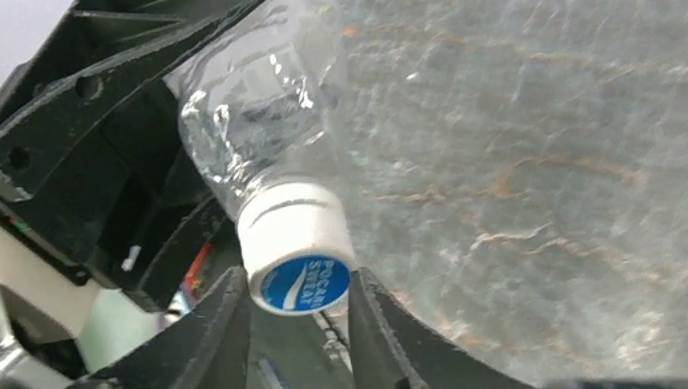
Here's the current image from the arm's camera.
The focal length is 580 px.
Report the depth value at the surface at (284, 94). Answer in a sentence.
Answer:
The distance from the camera to the surface at (284, 94) is 17.0cm.
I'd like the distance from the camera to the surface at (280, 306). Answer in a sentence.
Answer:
Looking through the camera, the surface at (280, 306) is about 15.1cm away.
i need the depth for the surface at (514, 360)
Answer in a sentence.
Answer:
The camera sees the surface at (514, 360) at a depth of 27.9cm.
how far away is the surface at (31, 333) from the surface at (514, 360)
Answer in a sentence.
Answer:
From the surface at (514, 360) to the surface at (31, 333) it is 21.3cm.
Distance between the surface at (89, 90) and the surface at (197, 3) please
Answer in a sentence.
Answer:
In the real scene, the surface at (89, 90) and the surface at (197, 3) are separated by 5.3cm, point to point.
